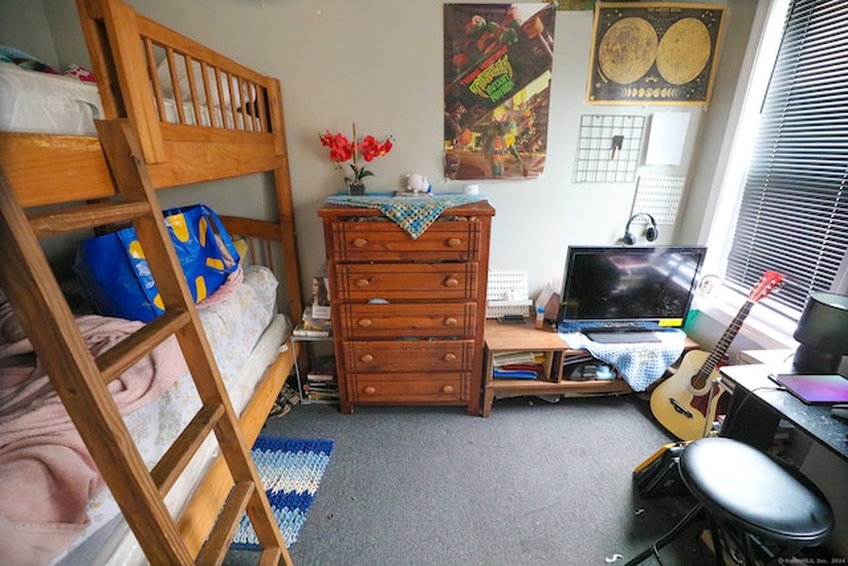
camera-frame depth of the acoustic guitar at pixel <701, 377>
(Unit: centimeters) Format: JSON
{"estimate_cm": 209.1}
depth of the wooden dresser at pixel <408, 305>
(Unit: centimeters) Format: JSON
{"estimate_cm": 204.0}
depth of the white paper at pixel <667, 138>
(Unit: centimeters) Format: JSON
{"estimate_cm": 230.0}
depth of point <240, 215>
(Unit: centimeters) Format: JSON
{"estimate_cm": 242.8}
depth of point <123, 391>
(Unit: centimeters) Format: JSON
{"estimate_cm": 124.1}
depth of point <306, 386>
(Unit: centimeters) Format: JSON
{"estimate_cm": 240.7}
